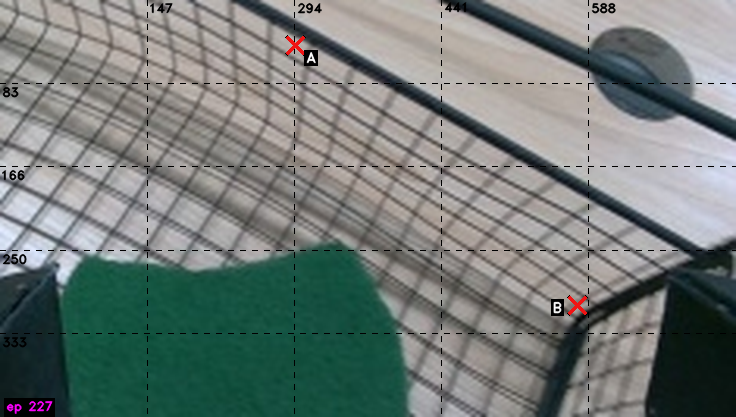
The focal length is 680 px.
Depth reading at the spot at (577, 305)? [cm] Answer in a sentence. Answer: It's about 25.8 centimeters away.
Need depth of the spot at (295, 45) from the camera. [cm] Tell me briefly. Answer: Close to 28.3 centimeters.
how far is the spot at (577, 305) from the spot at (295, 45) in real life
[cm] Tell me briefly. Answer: About 15.0 centimeters apart.
